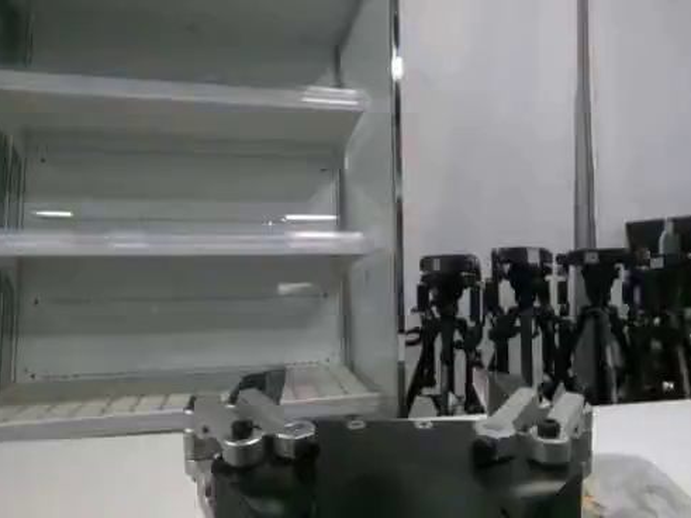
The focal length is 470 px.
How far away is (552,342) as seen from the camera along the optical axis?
4.763ft

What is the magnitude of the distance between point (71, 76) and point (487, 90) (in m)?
1.48

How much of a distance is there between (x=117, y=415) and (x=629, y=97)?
229.1cm

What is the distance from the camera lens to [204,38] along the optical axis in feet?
4.79

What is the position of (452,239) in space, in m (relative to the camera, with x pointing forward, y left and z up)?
(1.797, -0.415, 0.073)

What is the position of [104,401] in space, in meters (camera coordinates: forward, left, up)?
(1.049, 0.544, -0.323)

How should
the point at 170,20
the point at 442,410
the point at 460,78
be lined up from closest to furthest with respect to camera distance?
1. the point at 442,410
2. the point at 170,20
3. the point at 460,78

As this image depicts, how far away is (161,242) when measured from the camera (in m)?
1.01

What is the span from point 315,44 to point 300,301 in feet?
2.79

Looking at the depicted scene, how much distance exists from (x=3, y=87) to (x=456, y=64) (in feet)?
4.96

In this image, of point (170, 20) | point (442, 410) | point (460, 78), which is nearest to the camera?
point (442, 410)

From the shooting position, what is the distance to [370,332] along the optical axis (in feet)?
3.80

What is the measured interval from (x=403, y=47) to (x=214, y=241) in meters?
1.21

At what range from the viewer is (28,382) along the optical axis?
1.23m

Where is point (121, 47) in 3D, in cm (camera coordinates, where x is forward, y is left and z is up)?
(140.1, 67.0, 63.4)

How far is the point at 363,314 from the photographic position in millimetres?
1218

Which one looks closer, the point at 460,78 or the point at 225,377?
the point at 225,377

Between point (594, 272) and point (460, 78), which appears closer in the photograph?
point (594, 272)

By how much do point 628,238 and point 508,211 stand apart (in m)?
0.59

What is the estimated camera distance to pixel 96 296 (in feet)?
4.24

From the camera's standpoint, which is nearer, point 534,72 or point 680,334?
point 680,334

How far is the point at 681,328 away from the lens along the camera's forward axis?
1.43m

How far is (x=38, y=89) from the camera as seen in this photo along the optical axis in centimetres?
101.8
